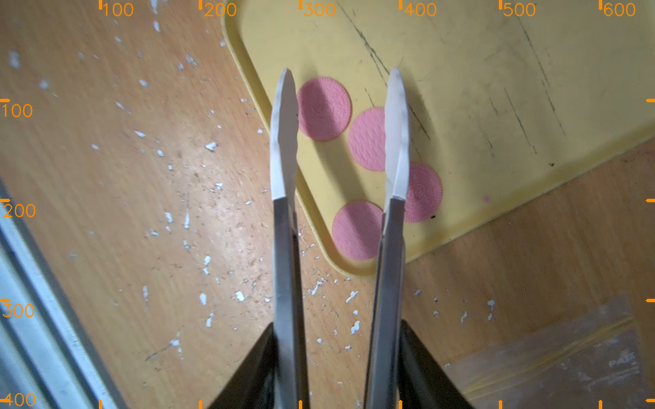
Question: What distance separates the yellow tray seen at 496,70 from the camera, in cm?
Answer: Estimated at 17.3 centimetres.

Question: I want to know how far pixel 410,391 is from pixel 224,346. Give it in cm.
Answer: About 16.3 centimetres, straight-line.

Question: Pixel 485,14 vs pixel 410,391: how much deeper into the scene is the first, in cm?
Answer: About 9.5 centimetres further away.

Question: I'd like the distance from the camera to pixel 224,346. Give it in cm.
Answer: It's 18.3 centimetres away.

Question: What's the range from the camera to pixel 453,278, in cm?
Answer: Approximately 18.5 centimetres.

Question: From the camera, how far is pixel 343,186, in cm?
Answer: Maybe 17.6 centimetres.

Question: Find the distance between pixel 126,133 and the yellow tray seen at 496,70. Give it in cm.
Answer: I'd say 28.2 centimetres.

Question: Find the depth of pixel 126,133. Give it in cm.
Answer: 17.1 centimetres or so.

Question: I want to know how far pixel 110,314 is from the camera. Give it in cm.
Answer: About 18.0 centimetres.

